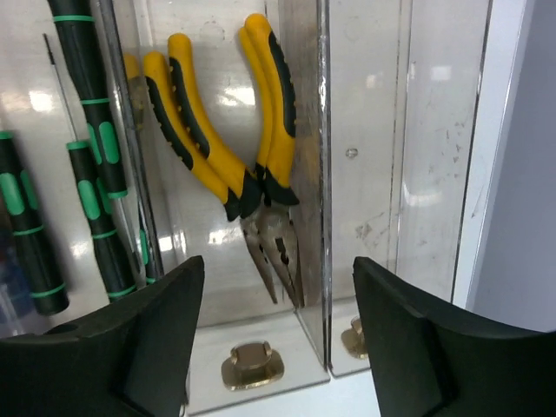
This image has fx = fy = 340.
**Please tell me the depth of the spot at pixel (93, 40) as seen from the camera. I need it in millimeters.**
158 mm

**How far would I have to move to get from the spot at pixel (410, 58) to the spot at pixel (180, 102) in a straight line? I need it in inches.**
6 in

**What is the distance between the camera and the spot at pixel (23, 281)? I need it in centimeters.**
19 cm

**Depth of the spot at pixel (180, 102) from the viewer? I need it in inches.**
7 in

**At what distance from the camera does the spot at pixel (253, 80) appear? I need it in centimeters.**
19 cm

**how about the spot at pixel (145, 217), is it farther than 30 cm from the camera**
no

